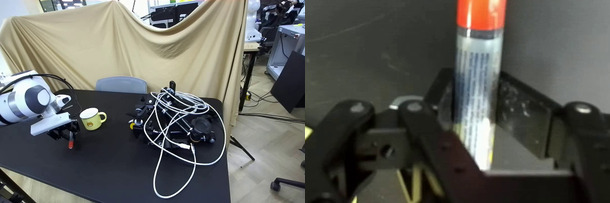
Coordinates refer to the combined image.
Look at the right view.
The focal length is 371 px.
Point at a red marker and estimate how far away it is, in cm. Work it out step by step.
Position in the image: (479, 52)
Opposite edges: (456, 45), (502, 49)
Size in the image = √((502 - 456)² + (49 - 45)²) = 46 px
Physical size ≈ 1.8 cm
Depth = focal length · physical size / size in the image = 371 · 1.8 / 46 = 14.5 cm
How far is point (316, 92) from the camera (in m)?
0.19
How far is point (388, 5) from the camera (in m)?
0.17
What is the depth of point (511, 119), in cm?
13.5
